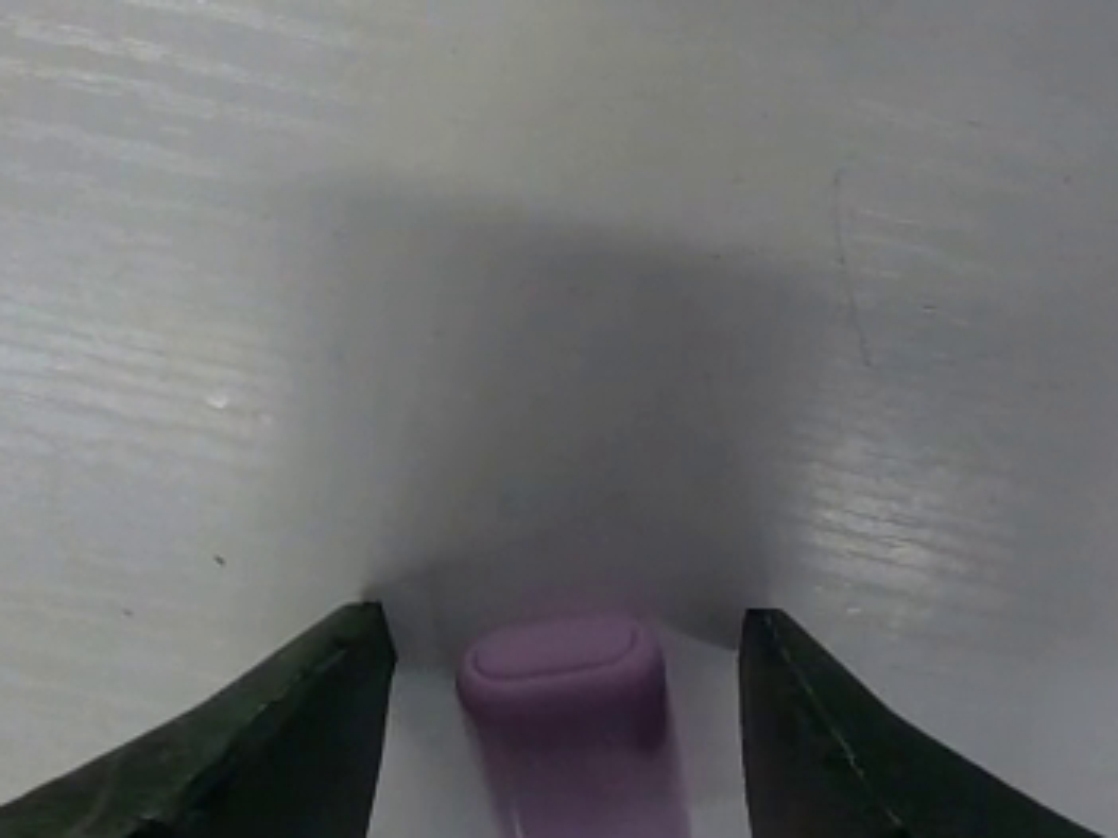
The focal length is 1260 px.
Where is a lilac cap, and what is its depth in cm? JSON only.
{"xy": [568, 705], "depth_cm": 13.5}
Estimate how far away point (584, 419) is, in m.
0.138
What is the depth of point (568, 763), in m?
0.137
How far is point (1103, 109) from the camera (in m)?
0.124
